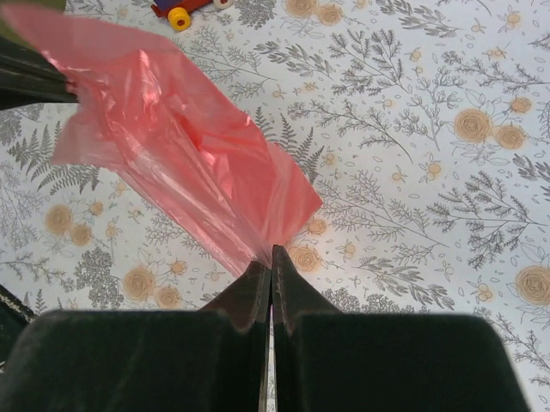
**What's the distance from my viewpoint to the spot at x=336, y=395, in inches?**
About 1.2 inches.

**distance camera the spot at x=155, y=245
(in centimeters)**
The camera is 41.6 centimeters from the spot at x=155, y=245.

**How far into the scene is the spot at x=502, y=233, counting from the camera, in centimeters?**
35.6 centimeters from the camera.

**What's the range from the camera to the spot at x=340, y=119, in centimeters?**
About 40.3 centimeters from the camera.

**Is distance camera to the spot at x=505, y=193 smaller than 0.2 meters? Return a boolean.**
false

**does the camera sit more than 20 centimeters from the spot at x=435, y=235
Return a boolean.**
true

